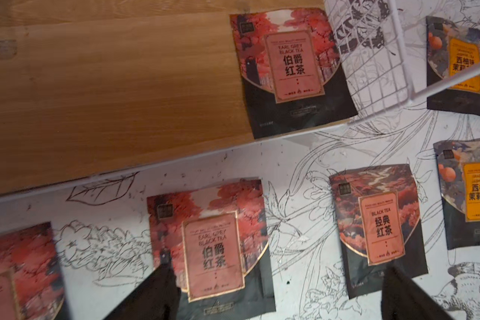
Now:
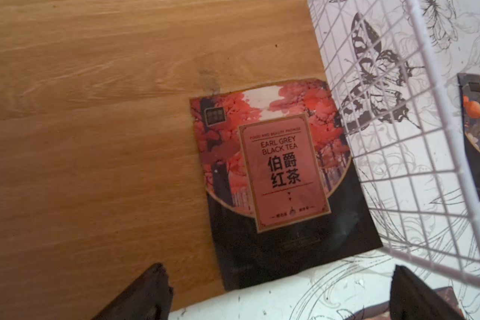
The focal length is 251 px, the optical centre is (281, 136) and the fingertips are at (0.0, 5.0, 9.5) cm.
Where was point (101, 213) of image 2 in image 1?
[175, 84]
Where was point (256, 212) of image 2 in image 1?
[275, 90]
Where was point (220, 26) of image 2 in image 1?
out of view
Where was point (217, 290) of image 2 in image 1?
[249, 138]
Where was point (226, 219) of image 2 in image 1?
[255, 93]
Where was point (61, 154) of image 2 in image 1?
[148, 44]
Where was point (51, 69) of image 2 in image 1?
out of view
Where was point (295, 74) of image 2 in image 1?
[302, 3]
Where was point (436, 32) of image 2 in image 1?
out of view
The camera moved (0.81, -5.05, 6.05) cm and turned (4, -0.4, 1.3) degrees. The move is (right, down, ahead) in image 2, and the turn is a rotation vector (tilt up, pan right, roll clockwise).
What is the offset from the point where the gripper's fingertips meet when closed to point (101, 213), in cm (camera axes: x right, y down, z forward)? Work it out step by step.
Same point in image 1: (175, 84)
Lens distortion: small
Without the rotation = (175, 84) rotated by (-4, 0.4, -1.3) degrees = (177, 105)
Disparity in y = 105 - 213 = -108 px
Pixels from centre = 105 - 136 = -31 px
Depth = (focal length * move down - pixels from centre * move ahead) / disparity = (251 * (-5.05) - (-31) * 6.05) / (-108) = (-1267.55 - (-187.55)) / (-108) = -1080 / (-108) = 10.0 cm
Right of the camera ≈ -7.2 cm
Down from the camera ≈ 2.9 cm
Offset = (right, down, depth) - fingertips = (-7.2, 2.9, 10.0) - (0.0, 5.0, 9.5) = (-7.2, -2.1, 0.5) cm
Between the fingers? no
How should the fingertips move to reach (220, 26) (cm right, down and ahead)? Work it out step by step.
Same point in image 1: out of view, so can't triangulate
Depth by eye ≈ 13.6 cm
Right of the camera ≈ -3.3 cm
Down from the camera ≈ -5.6 cm
Offset = (right, down, depth) - fingertips = (-3.3, -5.6, 13.6) - (0.0, 5.0, 9.5) = (-3.3, -10.6, 4.1) cm
Between the fingers? no
